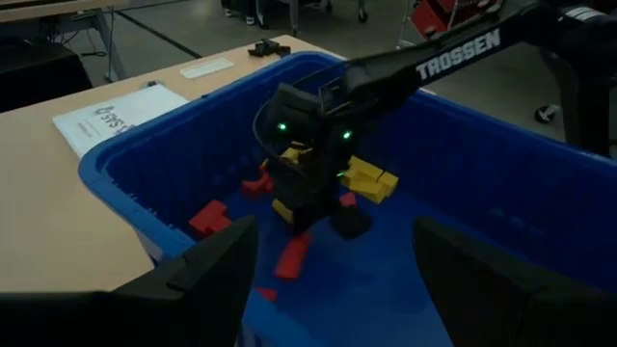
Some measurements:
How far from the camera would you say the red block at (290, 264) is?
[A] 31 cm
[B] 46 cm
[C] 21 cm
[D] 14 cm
B
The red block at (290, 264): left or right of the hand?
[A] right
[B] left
B
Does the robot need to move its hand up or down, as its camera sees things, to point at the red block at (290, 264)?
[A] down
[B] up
A
